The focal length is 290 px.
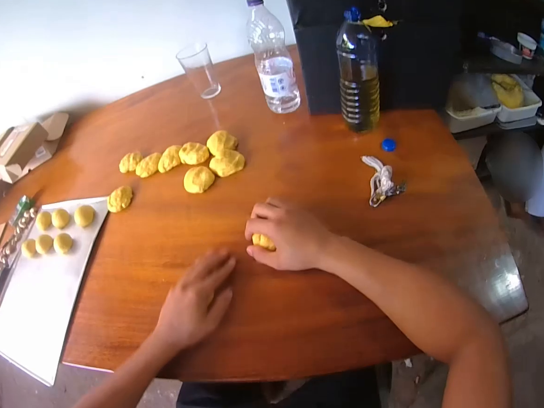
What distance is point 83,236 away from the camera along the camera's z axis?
21.15 inches

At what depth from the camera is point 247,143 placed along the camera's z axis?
24.09 inches

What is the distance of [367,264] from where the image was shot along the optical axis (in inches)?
14.35

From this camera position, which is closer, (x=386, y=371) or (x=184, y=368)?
(x=184, y=368)

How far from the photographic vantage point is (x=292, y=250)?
0.387 m

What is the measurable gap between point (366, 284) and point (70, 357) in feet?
1.706

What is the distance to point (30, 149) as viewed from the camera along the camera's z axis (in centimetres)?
71.5

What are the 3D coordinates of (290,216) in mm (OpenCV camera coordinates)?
(26, 17, 399)

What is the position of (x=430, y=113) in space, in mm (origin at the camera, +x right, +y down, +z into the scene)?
(378, -210, 576)

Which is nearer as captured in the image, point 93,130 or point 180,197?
point 180,197

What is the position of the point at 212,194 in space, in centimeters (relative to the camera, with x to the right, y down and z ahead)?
(-11.3, -1.8, 53.9)

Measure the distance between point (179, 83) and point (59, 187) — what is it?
0.519 m

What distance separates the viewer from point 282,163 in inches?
21.49

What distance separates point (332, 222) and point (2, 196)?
122.7cm

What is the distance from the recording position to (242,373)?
0.342 metres

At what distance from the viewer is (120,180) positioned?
651 mm

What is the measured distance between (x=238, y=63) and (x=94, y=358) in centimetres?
87.5

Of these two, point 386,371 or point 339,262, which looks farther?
point 386,371

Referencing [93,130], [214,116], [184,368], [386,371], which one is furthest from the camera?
[93,130]

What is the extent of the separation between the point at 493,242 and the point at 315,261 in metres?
0.323

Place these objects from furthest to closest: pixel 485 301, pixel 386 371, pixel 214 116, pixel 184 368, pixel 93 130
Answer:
pixel 93 130 → pixel 214 116 → pixel 386 371 → pixel 184 368 → pixel 485 301

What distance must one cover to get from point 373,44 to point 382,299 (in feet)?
1.333

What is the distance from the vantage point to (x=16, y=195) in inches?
30.73
